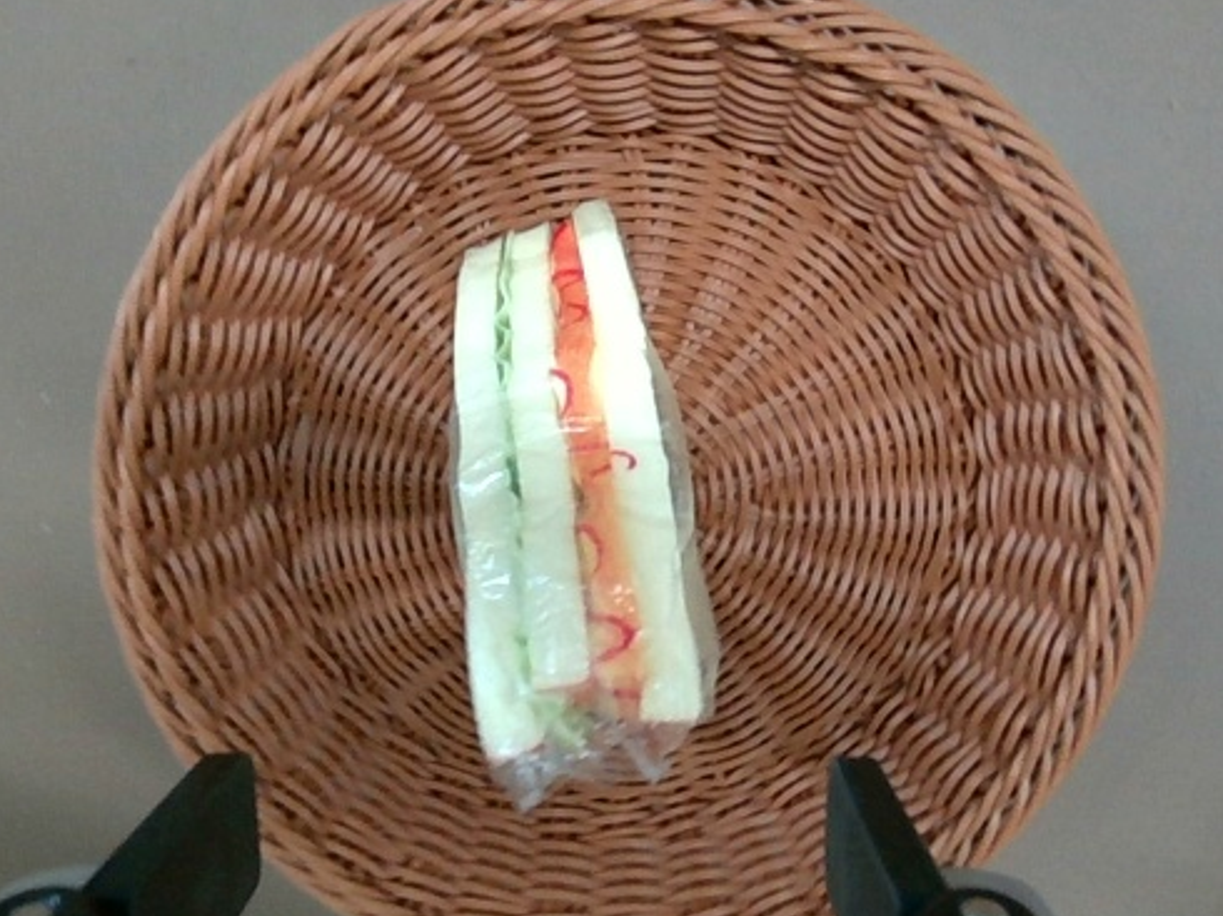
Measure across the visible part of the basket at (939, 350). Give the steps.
True size ≈ 29.0 cm
Edge pixels: (282, 76), (979, 862)
Size in the image = √((979 - 282)² + (862 - 76)²) = 1051 px
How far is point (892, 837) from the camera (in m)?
0.121
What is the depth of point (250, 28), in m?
0.295
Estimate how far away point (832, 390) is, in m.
0.296
